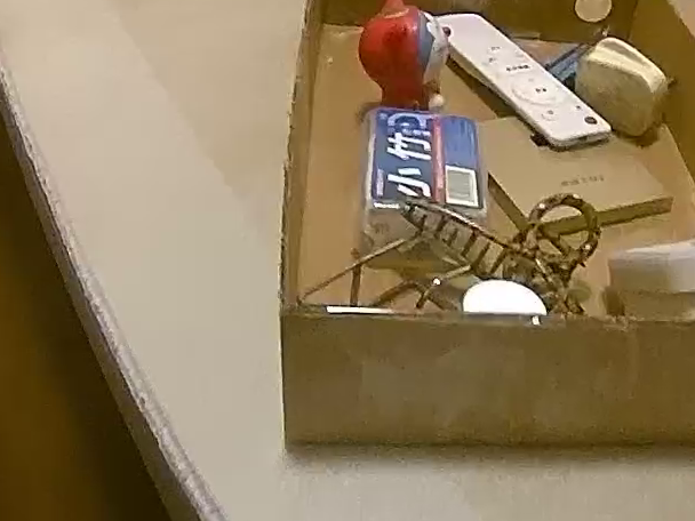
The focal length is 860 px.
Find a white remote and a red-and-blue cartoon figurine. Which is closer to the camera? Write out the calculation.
White remote: at (493, 58), depth ≈ 47.5 cm
Red-and-blue cartoon figurine: at (404, 43), depth ≈ 40.1 cm
Comparison: 40.1 < 47.5
Answer: red-and-blue cartoon figurine
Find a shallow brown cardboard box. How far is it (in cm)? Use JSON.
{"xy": [366, 374], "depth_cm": 27.5}
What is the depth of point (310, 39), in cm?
39.7
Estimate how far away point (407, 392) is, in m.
0.283
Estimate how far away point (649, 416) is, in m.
0.299
